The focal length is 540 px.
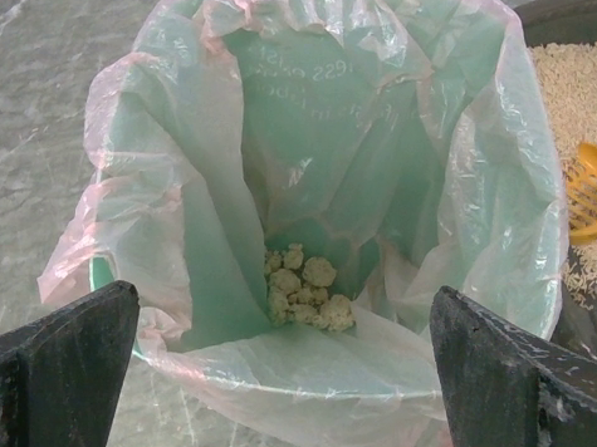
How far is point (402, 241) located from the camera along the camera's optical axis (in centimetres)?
42.8

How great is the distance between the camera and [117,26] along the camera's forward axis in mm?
607

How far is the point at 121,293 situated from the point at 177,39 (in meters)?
0.18

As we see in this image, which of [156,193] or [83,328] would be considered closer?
[83,328]

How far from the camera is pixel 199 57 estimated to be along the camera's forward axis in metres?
0.28

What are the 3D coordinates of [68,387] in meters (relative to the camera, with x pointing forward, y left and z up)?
(0.106, 0.045, -0.032)

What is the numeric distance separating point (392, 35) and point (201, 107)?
111 mm

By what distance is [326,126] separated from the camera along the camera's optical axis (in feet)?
1.21

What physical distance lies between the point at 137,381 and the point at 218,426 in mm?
81

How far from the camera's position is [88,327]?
116 millimetres

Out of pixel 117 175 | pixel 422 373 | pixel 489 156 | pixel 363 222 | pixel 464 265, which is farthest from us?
pixel 363 222

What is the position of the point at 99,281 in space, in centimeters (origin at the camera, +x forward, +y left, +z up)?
(23.9, 8.7, -2.6)

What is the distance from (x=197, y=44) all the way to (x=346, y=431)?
204 mm

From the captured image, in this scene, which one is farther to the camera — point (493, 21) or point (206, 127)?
point (206, 127)

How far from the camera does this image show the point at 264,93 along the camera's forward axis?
0.34 meters

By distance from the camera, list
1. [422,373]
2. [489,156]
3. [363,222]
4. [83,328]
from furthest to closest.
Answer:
[363,222], [489,156], [422,373], [83,328]

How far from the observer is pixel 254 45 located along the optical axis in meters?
0.31

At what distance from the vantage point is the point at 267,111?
1.181 feet

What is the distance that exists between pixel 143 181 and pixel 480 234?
18.0cm

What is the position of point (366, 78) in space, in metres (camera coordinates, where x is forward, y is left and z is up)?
(0.320, -0.040, 0.085)

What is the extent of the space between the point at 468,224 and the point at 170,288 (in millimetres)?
169

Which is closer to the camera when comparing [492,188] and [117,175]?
[117,175]

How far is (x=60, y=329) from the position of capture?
0.345 feet
